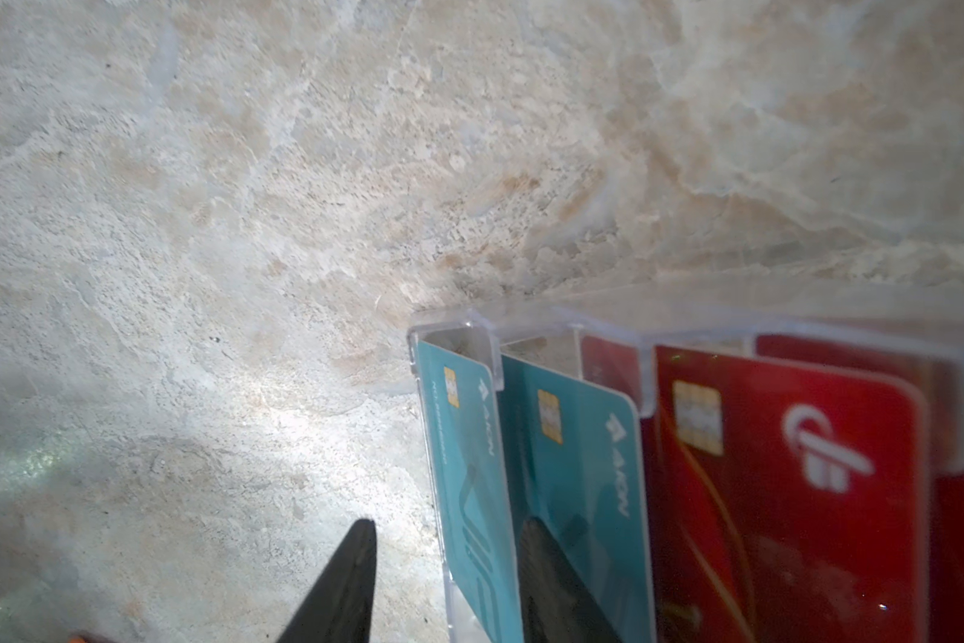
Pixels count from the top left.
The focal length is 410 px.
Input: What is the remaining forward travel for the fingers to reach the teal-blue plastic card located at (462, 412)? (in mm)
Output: About 30 millimeters.
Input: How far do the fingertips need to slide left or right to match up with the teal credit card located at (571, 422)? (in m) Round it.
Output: I'd say 0.03 meters right.
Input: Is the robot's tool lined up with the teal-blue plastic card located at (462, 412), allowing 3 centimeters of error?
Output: Yes
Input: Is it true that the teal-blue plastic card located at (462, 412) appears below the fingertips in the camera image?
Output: No.
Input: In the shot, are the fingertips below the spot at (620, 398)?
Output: Yes.
